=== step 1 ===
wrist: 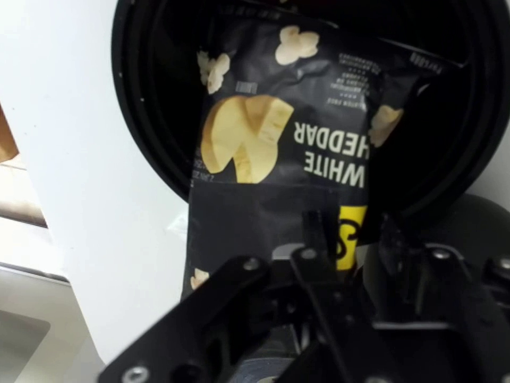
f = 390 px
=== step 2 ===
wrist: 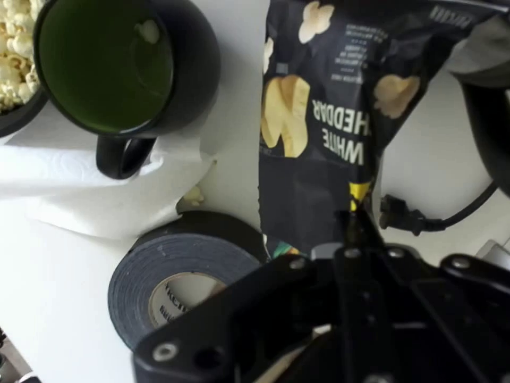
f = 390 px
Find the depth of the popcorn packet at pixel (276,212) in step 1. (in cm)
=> 17.5
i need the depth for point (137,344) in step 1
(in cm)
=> 8.9
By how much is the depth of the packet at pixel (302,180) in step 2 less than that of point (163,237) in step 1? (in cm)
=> 17.3
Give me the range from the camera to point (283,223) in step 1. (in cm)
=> 17.3
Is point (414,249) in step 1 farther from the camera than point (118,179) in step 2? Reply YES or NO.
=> NO
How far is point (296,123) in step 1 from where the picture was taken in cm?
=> 16.7
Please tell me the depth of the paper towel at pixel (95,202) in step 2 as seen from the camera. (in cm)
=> 35.0
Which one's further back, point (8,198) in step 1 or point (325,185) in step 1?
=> point (8,198) in step 1
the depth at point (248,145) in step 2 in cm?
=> 34.2
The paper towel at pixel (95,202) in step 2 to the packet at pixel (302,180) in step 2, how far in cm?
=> 23.8
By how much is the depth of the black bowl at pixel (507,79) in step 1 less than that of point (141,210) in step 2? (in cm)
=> 18.0
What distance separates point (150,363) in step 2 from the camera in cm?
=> 8.2
